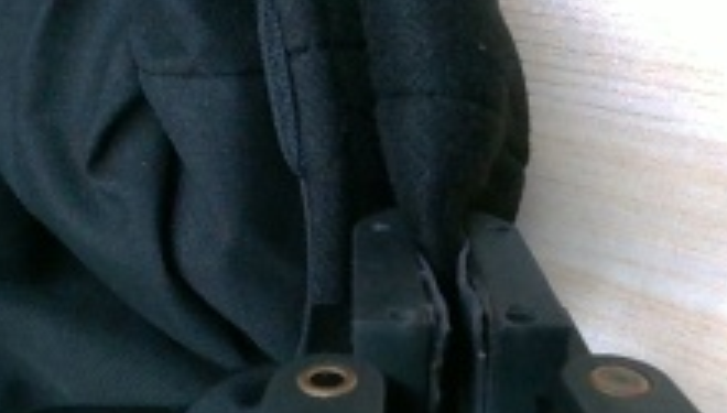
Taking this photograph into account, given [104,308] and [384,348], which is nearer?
[384,348]

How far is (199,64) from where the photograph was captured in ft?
0.295

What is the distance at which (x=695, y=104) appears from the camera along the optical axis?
134 mm

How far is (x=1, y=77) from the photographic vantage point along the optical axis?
0.455 feet

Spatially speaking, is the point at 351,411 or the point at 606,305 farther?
the point at 606,305

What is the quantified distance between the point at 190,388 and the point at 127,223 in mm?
34

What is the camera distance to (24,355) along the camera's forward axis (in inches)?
5.52

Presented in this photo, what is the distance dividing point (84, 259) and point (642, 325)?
10.5 centimetres

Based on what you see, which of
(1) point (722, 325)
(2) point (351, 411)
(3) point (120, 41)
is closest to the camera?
(2) point (351, 411)

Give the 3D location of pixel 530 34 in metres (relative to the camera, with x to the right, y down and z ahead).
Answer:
(0.034, -0.035, 0.147)

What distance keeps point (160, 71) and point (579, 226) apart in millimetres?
90

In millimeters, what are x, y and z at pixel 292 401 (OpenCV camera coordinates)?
(-7, 19, 69)

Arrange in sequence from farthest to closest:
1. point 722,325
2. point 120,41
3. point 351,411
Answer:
point 722,325, point 120,41, point 351,411

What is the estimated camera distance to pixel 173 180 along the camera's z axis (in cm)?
12.6

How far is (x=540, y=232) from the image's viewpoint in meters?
0.149

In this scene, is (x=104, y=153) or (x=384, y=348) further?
(x=104, y=153)

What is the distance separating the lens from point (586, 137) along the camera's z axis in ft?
0.471

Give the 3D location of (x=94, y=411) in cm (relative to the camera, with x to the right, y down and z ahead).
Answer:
(-5.5, 4.2, 14.6)

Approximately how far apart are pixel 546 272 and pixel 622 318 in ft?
0.057

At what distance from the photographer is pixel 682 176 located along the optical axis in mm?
136

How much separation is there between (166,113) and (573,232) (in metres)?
0.088

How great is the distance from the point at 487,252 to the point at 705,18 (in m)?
0.075

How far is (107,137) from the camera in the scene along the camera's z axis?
0.127 m
